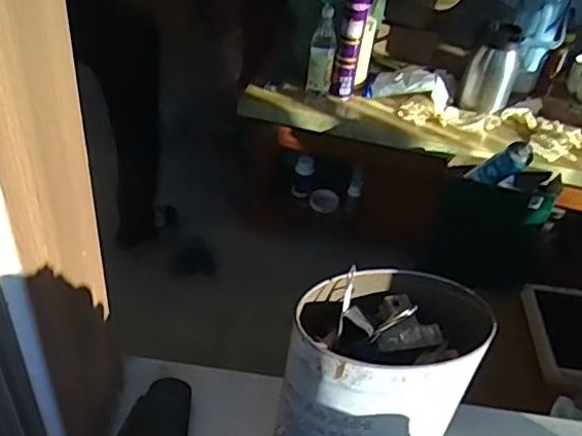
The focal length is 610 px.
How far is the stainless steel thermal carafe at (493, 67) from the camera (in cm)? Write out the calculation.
Endpoints: (507, 22), (477, 113)
Physical size ~ 26.5 cm
Size in pixels = sqrt((507 - 477)**2 + (113 - 22)**2) = 96 px
Depth = focal length * physical size / size in pixels = 610 * 26.5 / 96 = 168.4 cm
